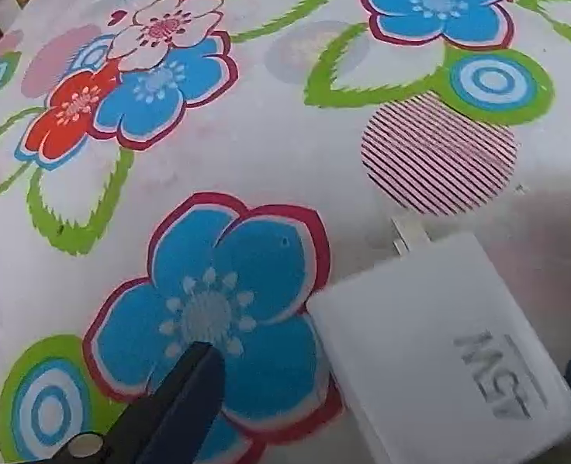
Looking at this photo, what's the depth of the spot at (559, 393) in mm? Return JSON. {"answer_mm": 84}
How far is the spot at (74, 4) located from the spot at (76, 178) in mm? Return JSON. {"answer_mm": 194}
Give me the range from the camera to the spot at (428, 93). I need it in mm. Return JSON. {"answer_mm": 172}
